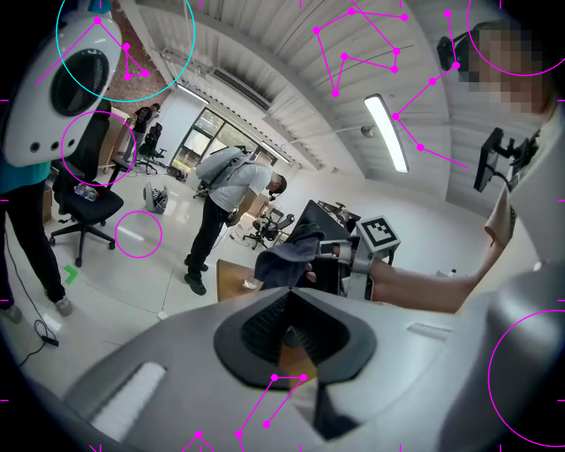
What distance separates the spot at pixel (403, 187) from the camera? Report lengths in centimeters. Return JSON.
{"answer_cm": 202}
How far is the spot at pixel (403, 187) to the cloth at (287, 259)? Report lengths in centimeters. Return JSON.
{"answer_cm": 304}
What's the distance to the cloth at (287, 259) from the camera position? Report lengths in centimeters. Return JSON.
{"answer_cm": 21}
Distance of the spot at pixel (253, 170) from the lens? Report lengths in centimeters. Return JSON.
{"answer_cm": 97}
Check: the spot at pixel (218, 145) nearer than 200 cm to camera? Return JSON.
{"answer": false}
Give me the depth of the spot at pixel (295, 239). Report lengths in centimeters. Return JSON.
{"answer_cm": 26}
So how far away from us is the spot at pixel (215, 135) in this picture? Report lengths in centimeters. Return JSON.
{"answer_cm": 404}
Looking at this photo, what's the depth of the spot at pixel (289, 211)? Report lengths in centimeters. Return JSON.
{"answer_cm": 438}
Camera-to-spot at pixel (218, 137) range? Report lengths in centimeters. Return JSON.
{"answer_cm": 410}
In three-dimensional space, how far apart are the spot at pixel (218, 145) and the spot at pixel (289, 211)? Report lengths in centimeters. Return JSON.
{"answer_cm": 362}
